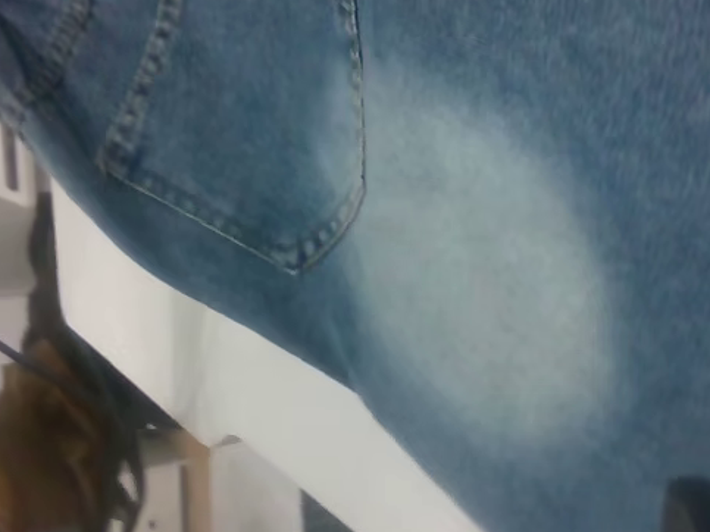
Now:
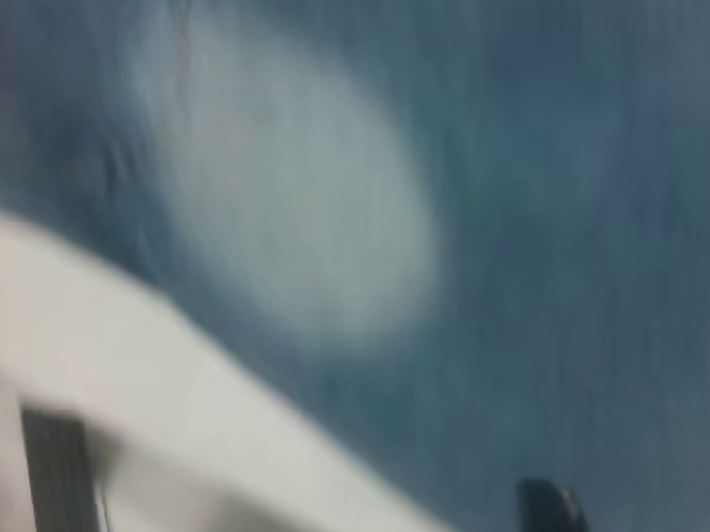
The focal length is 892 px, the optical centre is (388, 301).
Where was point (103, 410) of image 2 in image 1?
[309, 481]
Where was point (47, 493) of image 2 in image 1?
out of view
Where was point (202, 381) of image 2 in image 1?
[388, 458]
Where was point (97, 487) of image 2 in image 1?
out of view
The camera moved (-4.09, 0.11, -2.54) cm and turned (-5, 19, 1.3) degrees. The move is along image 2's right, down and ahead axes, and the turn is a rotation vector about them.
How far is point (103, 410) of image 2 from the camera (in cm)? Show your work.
In image 1: (309, 481)
Lens distortion: small
Without the rotation = (309, 481) rotated by (5, -19, -1.3) degrees = (-3, 418)
Disparity in x = -3 - 103 = -106 px
Pixels from centre = -3 - 388 = -391 px
Depth = (focal length * move right - pixels from centre * move ahead) / disparity = (892 * (-4.09) - (-391) * (-2.54)) / (-106) = (-3648.28 - 993.14) / (-106) = -4641.42 / (-106) = 43.8 cm
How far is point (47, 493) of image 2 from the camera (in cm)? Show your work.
In image 1: out of view, so can't triangulate
Depth ≈ 126.8 cm
